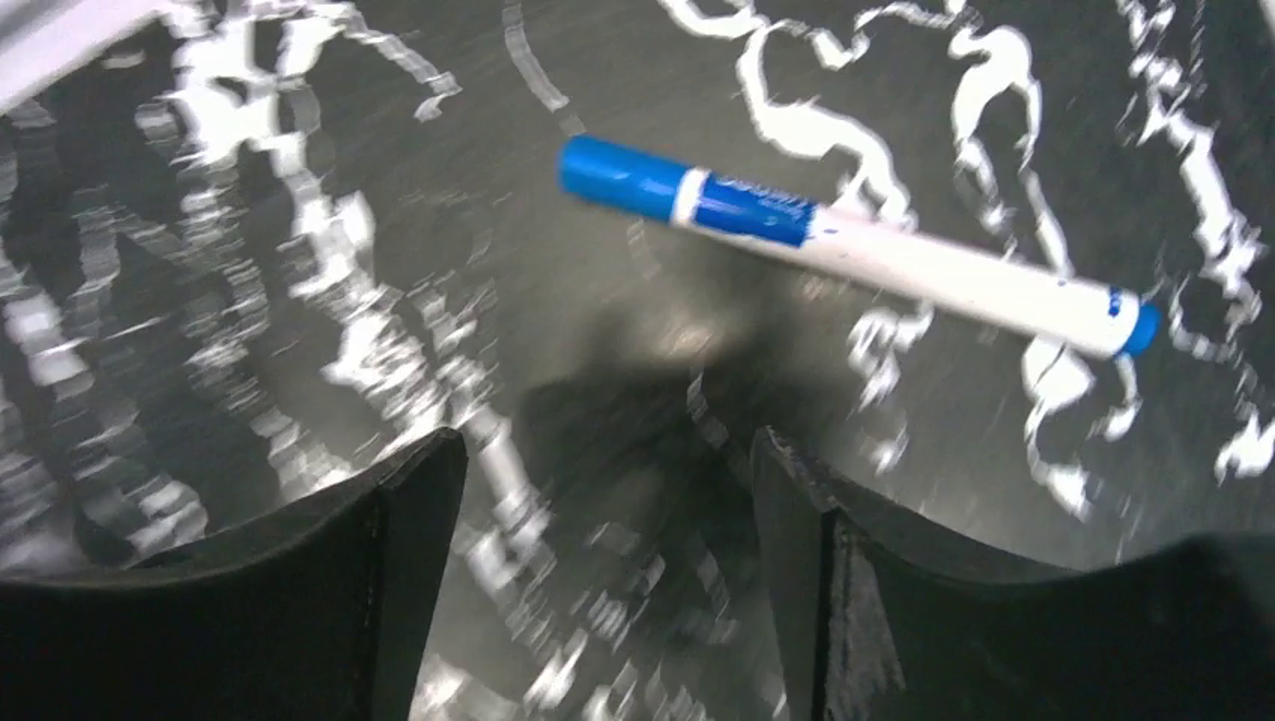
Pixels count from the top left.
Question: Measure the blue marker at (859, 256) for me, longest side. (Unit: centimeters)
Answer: ~15.3 cm.

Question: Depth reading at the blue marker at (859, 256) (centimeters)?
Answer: ~16.2 cm.

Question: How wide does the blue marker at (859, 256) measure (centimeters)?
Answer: ~1.4 cm.

